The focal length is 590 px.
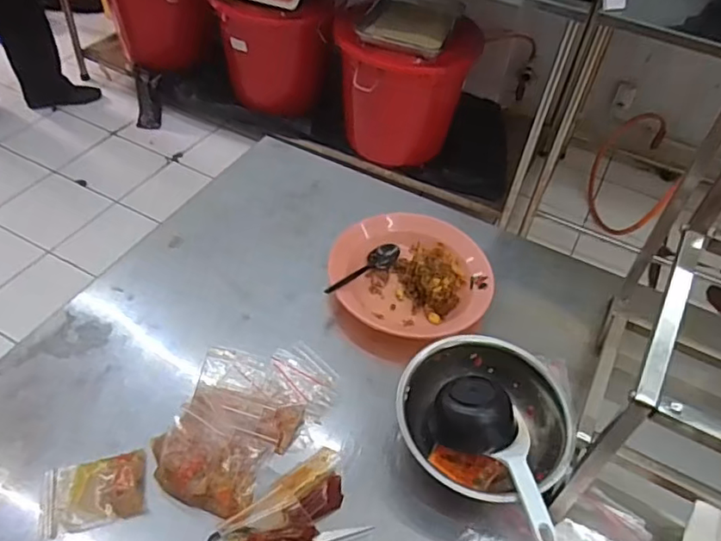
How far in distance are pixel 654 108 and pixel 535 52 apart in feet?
1.78

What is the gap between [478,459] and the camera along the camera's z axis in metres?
0.62

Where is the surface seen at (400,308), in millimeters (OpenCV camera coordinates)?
(52, 50, 763)

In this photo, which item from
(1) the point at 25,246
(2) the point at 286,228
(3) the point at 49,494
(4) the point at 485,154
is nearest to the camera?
(3) the point at 49,494

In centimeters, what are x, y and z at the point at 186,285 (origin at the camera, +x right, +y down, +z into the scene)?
(-22.6, 2.0, 76.2)

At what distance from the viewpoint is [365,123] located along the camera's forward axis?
2063 millimetres

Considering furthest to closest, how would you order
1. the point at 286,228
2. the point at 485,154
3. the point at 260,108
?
the point at 260,108
the point at 485,154
the point at 286,228

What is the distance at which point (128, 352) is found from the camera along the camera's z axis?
68.3 centimetres

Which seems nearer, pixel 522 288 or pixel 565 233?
pixel 522 288

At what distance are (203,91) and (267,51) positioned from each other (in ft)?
1.19

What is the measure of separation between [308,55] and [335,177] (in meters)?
1.35

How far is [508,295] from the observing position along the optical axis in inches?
34.98

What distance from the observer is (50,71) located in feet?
7.81

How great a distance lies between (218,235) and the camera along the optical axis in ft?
2.70

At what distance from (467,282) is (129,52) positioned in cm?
209.7

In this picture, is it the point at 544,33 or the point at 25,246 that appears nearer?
the point at 25,246

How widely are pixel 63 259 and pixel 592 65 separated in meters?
1.78

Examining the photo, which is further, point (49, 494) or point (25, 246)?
point (25, 246)

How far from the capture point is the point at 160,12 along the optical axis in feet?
7.52

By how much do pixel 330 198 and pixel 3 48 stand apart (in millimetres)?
1999

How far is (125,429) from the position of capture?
2.026 feet

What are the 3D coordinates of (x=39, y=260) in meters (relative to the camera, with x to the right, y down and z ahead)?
(-1.004, -0.031, 1.837)

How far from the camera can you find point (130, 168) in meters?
2.23
